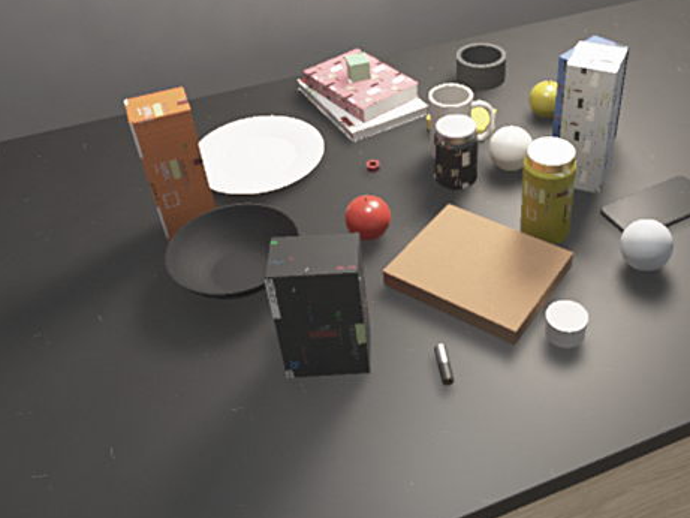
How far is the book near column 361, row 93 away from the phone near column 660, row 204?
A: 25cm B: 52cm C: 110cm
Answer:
B: 52cm
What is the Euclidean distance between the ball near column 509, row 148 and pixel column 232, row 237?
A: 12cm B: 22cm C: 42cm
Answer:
C: 42cm
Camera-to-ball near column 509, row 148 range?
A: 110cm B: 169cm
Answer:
A: 110cm
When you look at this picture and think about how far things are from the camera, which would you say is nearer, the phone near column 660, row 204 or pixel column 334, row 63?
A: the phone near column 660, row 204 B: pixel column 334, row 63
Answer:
A: the phone near column 660, row 204
